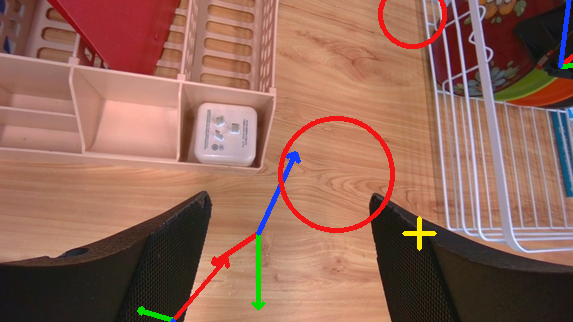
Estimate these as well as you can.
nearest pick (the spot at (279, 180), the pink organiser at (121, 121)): the pink organiser at (121, 121)
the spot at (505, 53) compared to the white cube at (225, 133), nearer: the white cube at (225, 133)
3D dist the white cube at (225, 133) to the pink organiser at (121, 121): 0.105 m
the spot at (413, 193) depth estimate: 0.395 m
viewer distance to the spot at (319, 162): 0.365 m
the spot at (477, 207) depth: 0.417 m
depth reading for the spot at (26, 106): 0.278 m
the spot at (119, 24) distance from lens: 0.229 m
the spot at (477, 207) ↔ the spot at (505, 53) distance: 0.209 m
